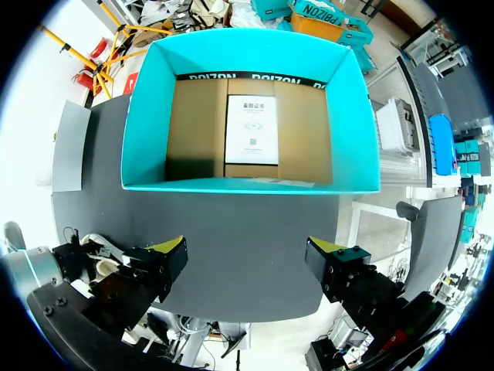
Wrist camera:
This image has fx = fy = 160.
The estimated width of the white card is 0.113m.
Measured in 3D, the distance from the white card near (x=252, y=129) to the shoebox near (x=252, y=109) is 0.050m.
